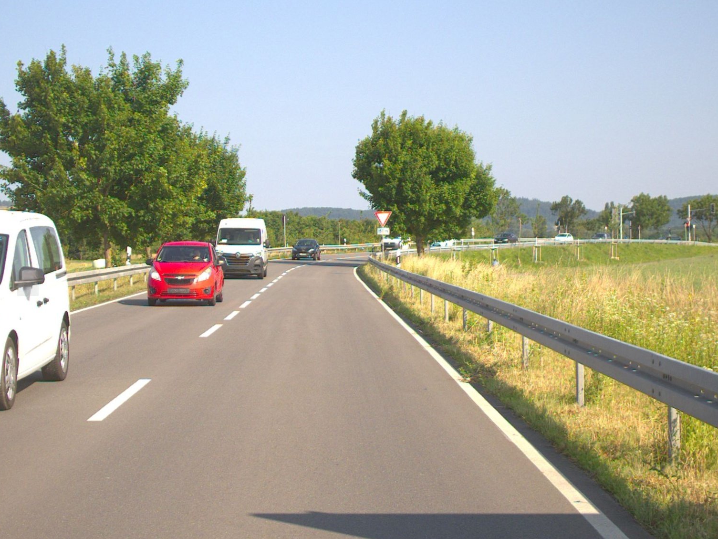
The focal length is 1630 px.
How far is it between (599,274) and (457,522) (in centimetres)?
2150

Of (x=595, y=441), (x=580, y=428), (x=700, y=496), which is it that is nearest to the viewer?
(x=700, y=496)

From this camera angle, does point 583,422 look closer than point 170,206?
Yes

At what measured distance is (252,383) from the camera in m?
17.2

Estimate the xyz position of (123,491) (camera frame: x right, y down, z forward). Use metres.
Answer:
(-1.44, 1.35, 10.00)

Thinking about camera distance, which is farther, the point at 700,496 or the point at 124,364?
the point at 124,364

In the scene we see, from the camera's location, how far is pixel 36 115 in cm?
6756

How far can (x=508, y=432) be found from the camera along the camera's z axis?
1305 centimetres

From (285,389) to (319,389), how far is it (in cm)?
35

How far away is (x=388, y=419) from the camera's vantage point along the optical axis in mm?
14083

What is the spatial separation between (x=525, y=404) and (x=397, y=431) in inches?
85.2

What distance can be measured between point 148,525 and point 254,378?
30.8 feet

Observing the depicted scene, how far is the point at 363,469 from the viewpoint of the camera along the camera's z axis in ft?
35.8

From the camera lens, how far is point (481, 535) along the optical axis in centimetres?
851

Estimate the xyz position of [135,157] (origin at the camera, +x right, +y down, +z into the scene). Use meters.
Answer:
(-9.38, -4.65, 68.58)

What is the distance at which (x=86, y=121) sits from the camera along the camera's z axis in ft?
221

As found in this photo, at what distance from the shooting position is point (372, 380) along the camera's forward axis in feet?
58.2

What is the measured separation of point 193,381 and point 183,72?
5542 centimetres

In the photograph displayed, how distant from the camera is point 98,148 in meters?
71.8

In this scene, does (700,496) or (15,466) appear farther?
(15,466)

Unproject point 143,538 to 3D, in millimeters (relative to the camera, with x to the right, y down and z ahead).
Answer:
(-1099, 1364, 8327)

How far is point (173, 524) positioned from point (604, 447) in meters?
4.09

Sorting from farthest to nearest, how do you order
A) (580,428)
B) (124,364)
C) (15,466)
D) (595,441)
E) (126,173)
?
1. (126,173)
2. (124,364)
3. (580,428)
4. (595,441)
5. (15,466)
